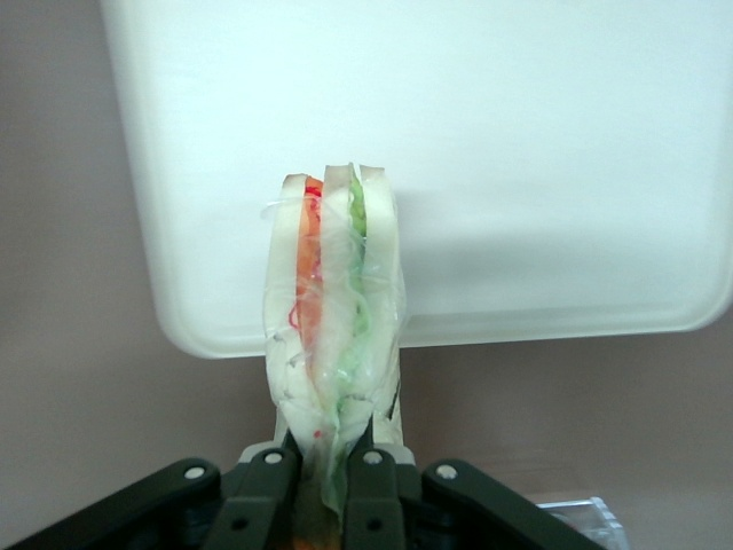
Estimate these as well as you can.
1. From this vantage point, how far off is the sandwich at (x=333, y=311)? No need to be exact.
about 130 millimetres
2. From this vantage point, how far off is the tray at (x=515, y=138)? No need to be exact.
about 273 millimetres
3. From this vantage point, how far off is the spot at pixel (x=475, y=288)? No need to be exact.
about 297 millimetres
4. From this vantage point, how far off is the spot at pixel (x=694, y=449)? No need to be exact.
about 339 millimetres
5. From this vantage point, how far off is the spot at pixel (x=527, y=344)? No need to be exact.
about 311 millimetres
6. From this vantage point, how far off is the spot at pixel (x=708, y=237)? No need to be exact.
about 295 millimetres
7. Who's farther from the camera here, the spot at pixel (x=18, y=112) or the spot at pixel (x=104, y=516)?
the spot at pixel (x=18, y=112)
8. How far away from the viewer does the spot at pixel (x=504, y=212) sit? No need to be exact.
about 285 millimetres
